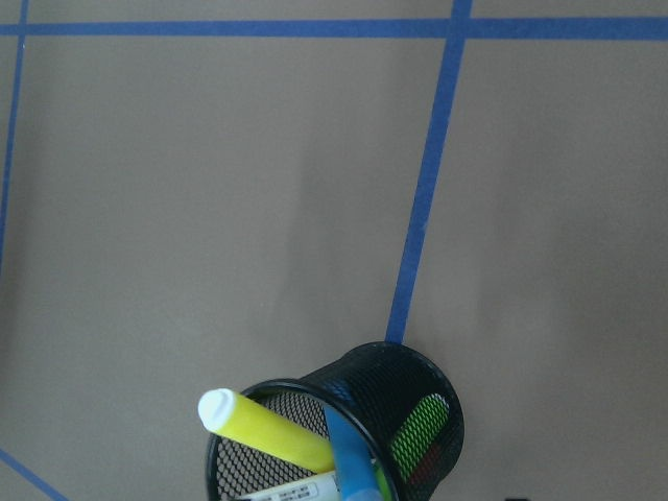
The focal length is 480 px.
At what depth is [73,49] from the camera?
15.31 inches

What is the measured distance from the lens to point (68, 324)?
0.400 meters

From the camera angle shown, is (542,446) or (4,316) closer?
(542,446)

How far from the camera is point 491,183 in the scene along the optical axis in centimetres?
23.7

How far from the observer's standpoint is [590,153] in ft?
0.708

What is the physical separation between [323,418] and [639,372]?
0.145m

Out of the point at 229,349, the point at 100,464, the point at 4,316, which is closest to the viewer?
the point at 229,349

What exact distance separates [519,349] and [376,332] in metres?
0.075

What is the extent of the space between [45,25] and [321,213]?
317 millimetres

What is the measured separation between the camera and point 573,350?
222 millimetres

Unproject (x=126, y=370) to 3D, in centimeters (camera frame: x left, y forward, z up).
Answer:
(15.8, 36.7, -9.3)

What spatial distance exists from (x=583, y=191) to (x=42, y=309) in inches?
16.72

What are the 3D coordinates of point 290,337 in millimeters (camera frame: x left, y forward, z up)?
(27, 296, -55)

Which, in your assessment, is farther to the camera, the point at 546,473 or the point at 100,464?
the point at 100,464

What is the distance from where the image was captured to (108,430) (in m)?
0.380

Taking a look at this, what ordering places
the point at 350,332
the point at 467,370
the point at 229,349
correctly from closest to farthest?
the point at 467,370 → the point at 350,332 → the point at 229,349

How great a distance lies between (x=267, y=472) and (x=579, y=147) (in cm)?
20.7

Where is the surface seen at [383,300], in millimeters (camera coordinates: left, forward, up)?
(-27, 266, -28)

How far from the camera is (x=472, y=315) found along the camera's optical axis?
9.57 inches

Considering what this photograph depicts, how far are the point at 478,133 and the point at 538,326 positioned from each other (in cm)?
9.8

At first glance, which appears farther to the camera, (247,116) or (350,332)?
(247,116)

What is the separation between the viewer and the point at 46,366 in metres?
0.417

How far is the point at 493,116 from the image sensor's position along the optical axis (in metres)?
0.236
